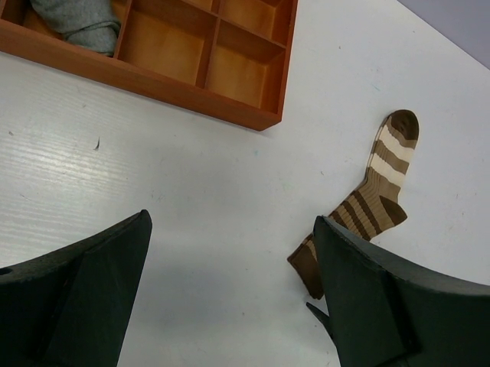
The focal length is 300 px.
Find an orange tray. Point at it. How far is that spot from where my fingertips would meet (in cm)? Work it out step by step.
Where the fingertips would meet: at (231, 221), depth ≈ 14.9 cm
Orange tray: at (153, 80), depth ≈ 27.9 cm
Forward = object depth − fingertip depth = 27.9 − 14.9 = 13.0 cm
Right of the fingertips ≈ -7.9 cm
Down from the fingertips ≈ -11.6 cm
Distance = √(forward² + right² + down²) = √(13.0² + (-7.9)² + (-11.6)²) = 19.1 cm
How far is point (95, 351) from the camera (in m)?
0.096
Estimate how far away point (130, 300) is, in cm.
12.5
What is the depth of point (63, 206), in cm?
27.6
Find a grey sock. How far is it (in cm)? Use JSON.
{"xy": [76, 20], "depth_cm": 25.0}
